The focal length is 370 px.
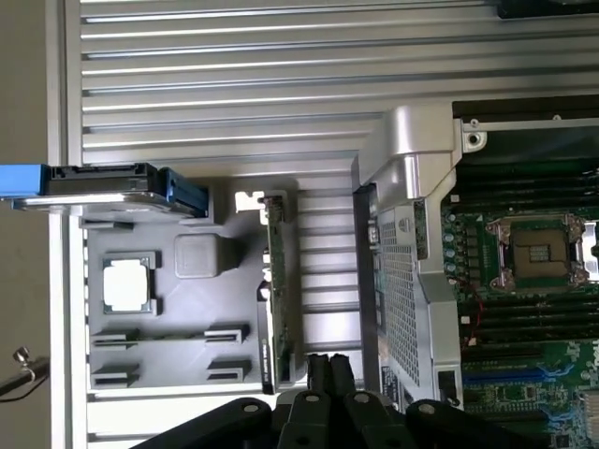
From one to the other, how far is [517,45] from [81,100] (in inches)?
18.83

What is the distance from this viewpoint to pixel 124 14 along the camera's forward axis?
401mm

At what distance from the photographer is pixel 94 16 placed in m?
0.40

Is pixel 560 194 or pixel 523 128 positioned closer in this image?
pixel 523 128

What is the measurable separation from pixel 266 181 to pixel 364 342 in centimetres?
19.2

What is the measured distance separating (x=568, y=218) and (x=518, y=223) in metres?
0.05

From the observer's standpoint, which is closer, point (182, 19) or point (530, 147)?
point (530, 147)

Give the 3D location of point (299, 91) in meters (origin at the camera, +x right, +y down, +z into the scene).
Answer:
(0.001, -0.147, 0.393)

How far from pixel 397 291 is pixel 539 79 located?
303 mm

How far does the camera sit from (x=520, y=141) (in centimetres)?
25.7

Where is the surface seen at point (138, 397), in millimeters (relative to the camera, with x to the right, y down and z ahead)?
(-165, 174, 378)

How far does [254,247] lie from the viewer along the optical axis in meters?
0.38

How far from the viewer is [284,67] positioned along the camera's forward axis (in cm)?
39.5

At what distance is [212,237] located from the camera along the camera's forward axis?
9.38 inches

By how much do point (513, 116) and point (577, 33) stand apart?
0.29 metres

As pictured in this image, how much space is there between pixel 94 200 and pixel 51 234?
0.20 m

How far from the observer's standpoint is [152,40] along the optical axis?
1.303ft

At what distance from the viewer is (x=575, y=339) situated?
0.35m

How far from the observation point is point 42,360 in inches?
22.96

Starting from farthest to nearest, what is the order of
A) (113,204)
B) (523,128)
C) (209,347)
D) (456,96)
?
(456,96)
(209,347)
(113,204)
(523,128)

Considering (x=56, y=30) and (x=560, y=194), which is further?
(x=56, y=30)

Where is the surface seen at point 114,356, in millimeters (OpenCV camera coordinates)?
(-186, 130, 369)

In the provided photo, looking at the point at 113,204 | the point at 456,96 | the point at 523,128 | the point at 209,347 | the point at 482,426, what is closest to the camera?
the point at 482,426
